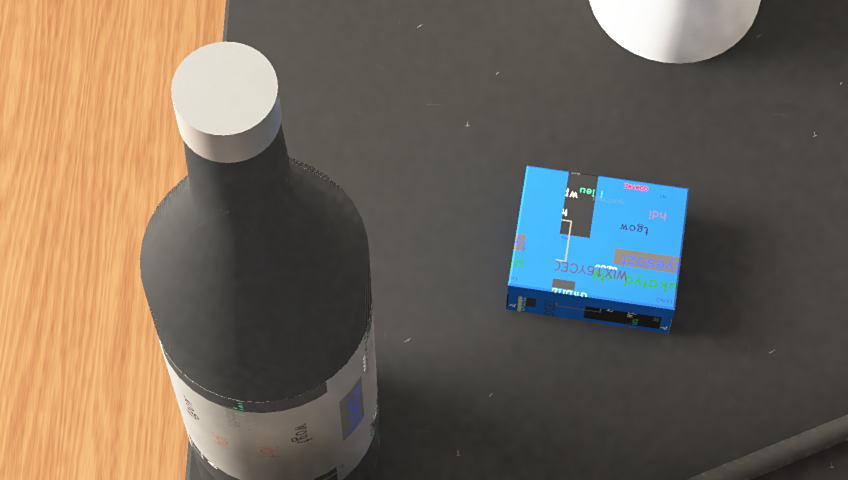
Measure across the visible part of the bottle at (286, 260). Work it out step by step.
Physical span ≈ 7.5 cm
Edges: (140, 269), (369, 256)
Apparent span = √((369 − 140)² + (269 − 256)²) = 229 px
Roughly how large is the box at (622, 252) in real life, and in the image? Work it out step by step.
Physical span ≈ 6.8 cm
Edges: (516, 237), (680, 261)
Apparent span = √((680 − 516)² + (261 − 237)²) = 166 px
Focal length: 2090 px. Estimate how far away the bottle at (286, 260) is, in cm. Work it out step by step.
Distance = focal length × physical span ÷ apparent span = 2090 × 7.5 ÷ 229 = 68.4 cm
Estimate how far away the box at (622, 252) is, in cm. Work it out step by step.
Distance = focal length × physical span ÷ apparent span = 2090 × 6.8 ÷ 166 = 85.6 cm
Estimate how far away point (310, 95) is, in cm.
93.0
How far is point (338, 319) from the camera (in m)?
0.681
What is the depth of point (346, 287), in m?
0.679
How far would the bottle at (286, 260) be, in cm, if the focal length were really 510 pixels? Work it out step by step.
Distance = focal length × physical span ÷ apparent span = 510 × 7.5 ÷ 229 = 16.7 cm
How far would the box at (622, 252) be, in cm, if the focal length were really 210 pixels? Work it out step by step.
Distance = focal length × physical span ÷ apparent span = 210 × 6.8 ÷ 166 = 8.6 cm
